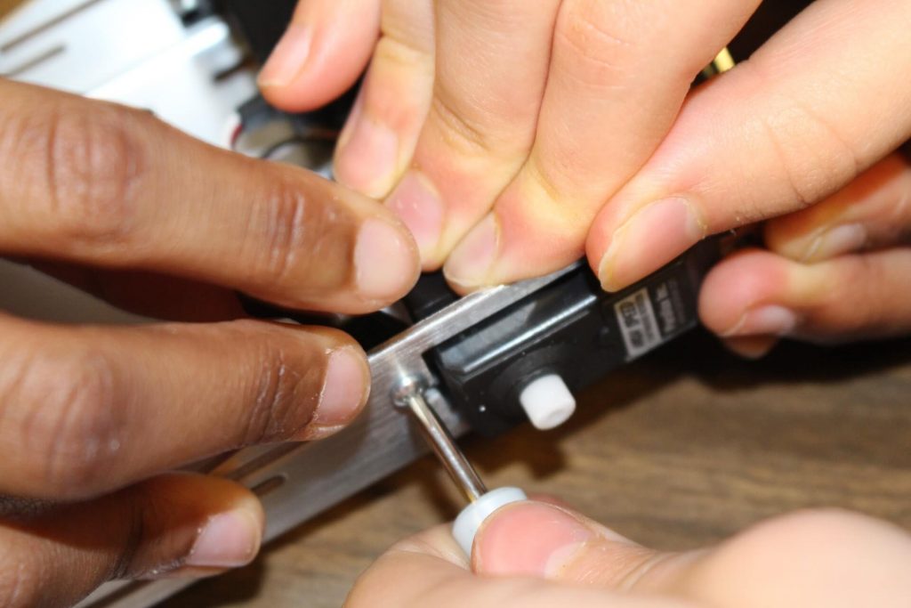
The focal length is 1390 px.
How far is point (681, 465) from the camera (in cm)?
22.6
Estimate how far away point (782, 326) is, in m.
0.225
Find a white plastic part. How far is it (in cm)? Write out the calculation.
Position in the image: (481, 514)
Endpoints: (455, 538), (518, 488)
Apparent span = √((518 - 455)² + (538 - 488)²) = 80 px
Real span ≈ 1.1 cm
Depth = focal length × real span / apparent span = 1390 × 1.1 / 80 = 19.1 cm
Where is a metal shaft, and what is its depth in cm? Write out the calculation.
Position in the image: (444, 446)
Endpoints: (408, 391), (479, 498)
Apparent span = √((479 - 408)² + (498 - 391)²) = 128 px
Real span ≈ 1.8 cm
Depth = focal length × real span / apparent span = 1390 × 1.8 / 128 = 19.5 cm
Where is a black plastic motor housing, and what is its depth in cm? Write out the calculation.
Position in the image: (559, 336)
Endpoints: (439, 374), (717, 256)
Apparent span = √((717 - 439)² + (374 - 256)²) = 302 px
Real span ≈ 4.3 cm
Depth = focal length × real span / apparent span = 1390 × 4.3 / 302 = 19.8 cm
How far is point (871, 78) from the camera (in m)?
0.185
